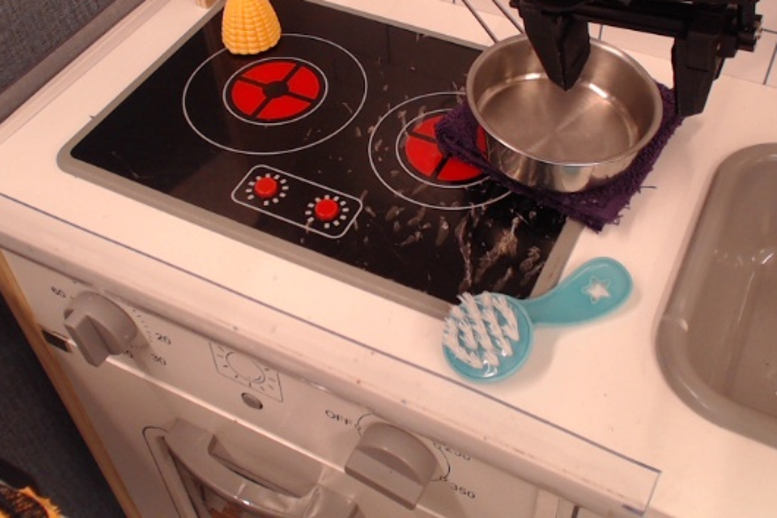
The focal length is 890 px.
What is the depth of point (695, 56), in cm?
33.4
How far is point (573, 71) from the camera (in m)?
0.393
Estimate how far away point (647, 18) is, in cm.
34.4
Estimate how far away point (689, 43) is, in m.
0.330
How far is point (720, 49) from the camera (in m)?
0.334
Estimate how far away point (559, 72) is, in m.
0.385
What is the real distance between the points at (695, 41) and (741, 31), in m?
0.017
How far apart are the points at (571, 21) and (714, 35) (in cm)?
6.8
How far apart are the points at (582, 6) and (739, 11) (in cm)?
6.2
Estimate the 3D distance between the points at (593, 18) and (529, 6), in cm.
2.6
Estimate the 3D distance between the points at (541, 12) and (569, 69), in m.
0.040
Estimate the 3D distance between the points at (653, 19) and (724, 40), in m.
0.028
